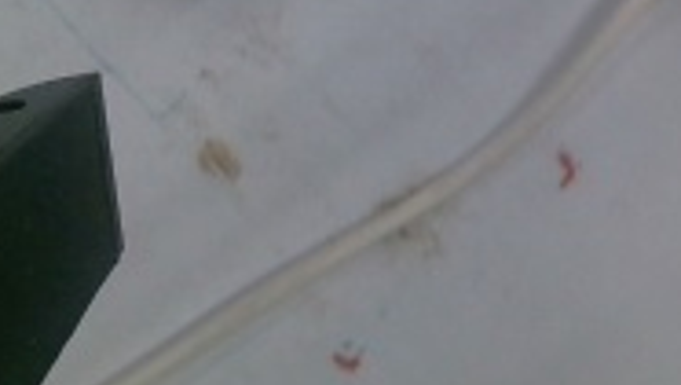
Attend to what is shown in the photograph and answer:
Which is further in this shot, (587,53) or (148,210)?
(148,210)

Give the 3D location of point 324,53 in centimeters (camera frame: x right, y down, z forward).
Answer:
(-0.5, -4.5, 25.3)

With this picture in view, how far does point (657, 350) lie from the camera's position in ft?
0.84

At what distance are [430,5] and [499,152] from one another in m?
0.05

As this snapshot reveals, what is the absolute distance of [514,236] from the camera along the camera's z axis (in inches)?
10.03

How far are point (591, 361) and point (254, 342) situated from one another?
111mm

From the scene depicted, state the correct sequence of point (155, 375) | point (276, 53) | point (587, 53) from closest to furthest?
1. point (587, 53)
2. point (276, 53)
3. point (155, 375)

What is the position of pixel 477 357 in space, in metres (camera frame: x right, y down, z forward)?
(0.045, 0.053, 0.265)

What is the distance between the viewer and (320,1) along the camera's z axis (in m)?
0.25

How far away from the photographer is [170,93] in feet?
0.86

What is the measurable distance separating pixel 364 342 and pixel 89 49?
0.434 feet

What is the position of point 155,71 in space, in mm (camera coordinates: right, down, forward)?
(-60, -40, 262)

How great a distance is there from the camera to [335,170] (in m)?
0.26

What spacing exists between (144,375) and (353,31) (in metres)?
0.14

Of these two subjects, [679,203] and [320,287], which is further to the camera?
[320,287]

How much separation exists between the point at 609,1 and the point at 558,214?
0.07m

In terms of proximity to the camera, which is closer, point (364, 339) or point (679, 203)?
point (679, 203)

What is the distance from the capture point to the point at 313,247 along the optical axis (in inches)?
10.46

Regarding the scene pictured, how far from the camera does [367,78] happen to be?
252mm

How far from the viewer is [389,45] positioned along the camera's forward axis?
249mm

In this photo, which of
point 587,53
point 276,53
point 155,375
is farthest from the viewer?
point 155,375

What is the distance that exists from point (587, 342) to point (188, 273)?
0.13 m

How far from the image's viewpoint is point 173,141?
0.27m
